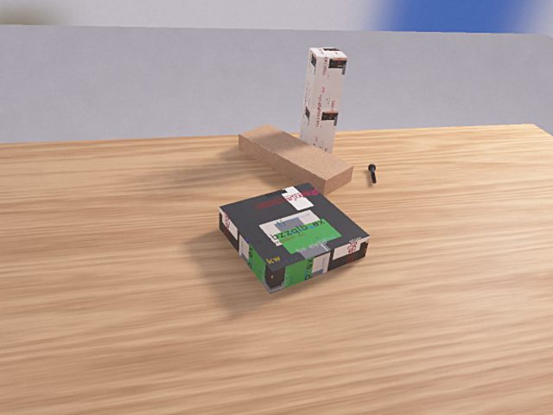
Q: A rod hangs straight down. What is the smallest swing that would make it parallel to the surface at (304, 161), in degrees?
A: about 90°
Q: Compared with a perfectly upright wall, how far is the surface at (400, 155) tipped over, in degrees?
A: about 90°
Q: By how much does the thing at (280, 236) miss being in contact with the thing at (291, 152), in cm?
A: about 2.8 centimetres
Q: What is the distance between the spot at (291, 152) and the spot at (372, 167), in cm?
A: about 12.4 centimetres
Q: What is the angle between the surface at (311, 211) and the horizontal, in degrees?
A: about 0°
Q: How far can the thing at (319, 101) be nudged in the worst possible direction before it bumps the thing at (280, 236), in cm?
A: about 12.8 centimetres
